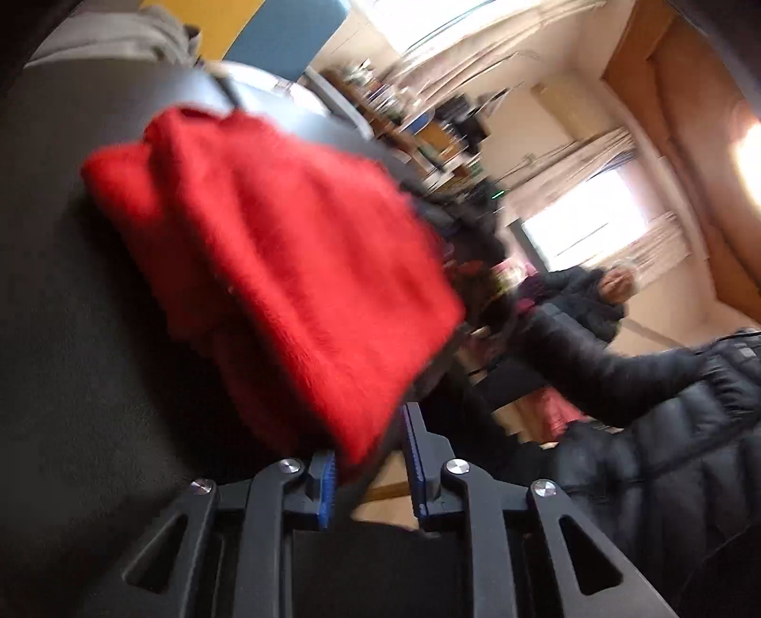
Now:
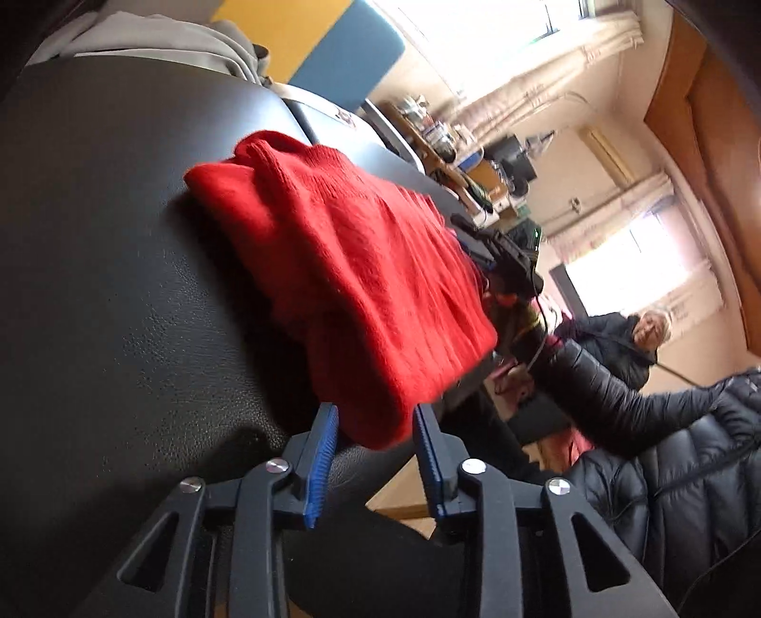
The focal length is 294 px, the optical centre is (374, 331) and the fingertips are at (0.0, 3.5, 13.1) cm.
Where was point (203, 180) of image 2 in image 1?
[95, 172]
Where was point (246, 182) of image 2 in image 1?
[141, 164]
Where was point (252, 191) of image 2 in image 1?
[146, 174]
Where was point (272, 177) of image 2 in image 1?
[166, 150]
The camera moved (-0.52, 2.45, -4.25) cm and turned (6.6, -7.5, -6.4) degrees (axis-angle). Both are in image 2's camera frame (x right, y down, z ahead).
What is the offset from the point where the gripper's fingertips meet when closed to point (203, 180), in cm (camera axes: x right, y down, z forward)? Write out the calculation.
Same point in image 1: (95, 172)
Lens distortion: too large to triangulate
Depth by eye ≈ 13.9 cm
Right of the camera ≈ -10.4 cm
Down from the camera ≈ -9.1 cm
Offset = (right, down, depth) - fingertips = (-10.4, -9.1, 13.9) - (0.0, 3.5, 13.1) = (-10.4, -12.6, 0.8) cm
Is that point where the fingertips would close? no
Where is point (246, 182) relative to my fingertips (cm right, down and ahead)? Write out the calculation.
Same point in image 1: (141, 164)
Lens distortion: too large to triangulate
Depth by eye ≈ 15.1 cm
Right of the camera ≈ -7.9 cm
Down from the camera ≈ -9.1 cm
Offset = (right, down, depth) - fingertips = (-7.9, -9.1, 15.1) - (0.0, 3.5, 13.1) = (-7.9, -12.6, 2.0) cm
Is that point where the fingertips would close? no
